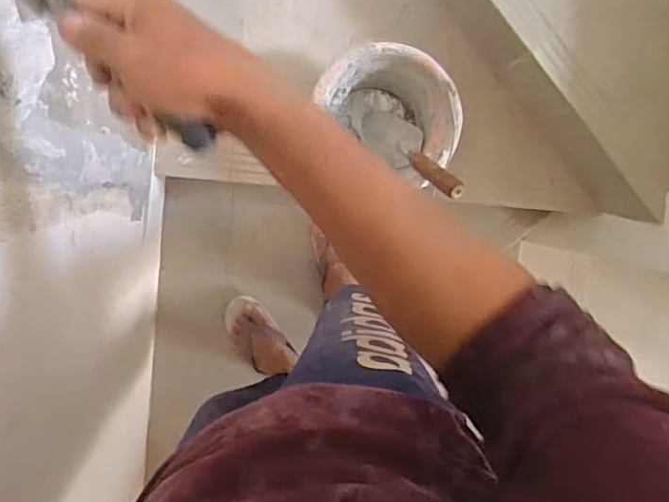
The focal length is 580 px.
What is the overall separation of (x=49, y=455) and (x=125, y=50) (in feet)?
1.752

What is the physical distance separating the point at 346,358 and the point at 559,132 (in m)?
0.631

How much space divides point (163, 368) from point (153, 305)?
0.176 m

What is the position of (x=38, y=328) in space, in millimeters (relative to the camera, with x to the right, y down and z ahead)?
(-298, 77, 575)

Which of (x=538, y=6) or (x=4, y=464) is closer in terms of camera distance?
(x=4, y=464)

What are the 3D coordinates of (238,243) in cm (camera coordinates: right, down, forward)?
(-20.9, -1.7, 124.0)

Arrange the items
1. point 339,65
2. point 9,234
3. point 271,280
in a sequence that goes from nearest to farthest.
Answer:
point 9,234, point 339,65, point 271,280

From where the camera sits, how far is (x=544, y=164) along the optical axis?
1.031 meters

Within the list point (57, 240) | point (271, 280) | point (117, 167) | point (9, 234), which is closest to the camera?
point (9, 234)

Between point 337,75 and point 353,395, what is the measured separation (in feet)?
1.964

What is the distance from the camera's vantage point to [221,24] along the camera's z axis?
1.013 m

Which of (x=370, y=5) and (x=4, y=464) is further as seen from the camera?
(x=370, y=5)

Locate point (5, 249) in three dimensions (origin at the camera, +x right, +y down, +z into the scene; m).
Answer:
(-0.278, -0.001, 0.477)

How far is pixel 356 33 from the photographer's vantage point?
3.388 ft

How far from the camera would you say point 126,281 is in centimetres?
95.1

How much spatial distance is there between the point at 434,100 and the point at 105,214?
552mm

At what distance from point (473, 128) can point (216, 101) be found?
2.889 ft

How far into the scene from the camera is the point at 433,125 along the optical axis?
97.2cm

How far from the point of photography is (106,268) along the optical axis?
806 millimetres

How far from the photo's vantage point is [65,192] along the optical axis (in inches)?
23.75

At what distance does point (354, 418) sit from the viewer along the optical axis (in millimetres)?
444

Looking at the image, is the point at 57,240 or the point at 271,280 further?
the point at 271,280

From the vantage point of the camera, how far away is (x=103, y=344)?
0.821m
